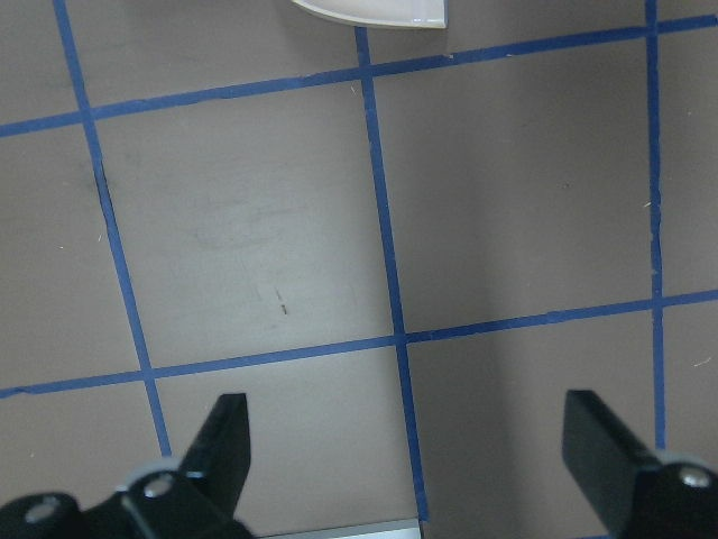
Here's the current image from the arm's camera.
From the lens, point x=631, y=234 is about 18 inches away.
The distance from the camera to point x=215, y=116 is 17 inches.
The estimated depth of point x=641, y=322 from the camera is 19 inches.
